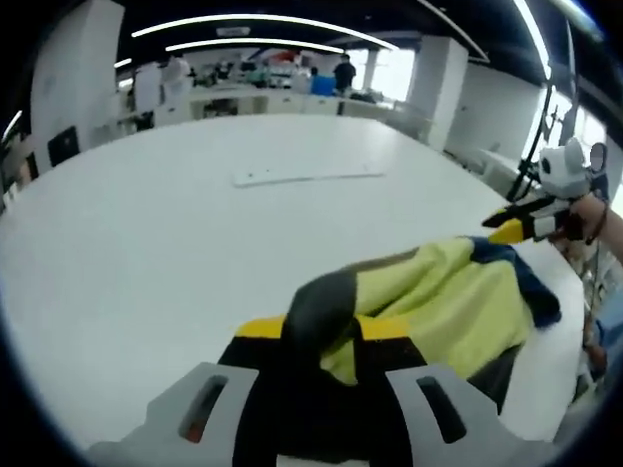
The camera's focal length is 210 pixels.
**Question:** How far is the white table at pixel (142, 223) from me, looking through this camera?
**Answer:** approx. 0.220 m

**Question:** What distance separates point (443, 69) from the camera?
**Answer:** approx. 2.518 m

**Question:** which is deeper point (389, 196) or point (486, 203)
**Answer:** point (486, 203)

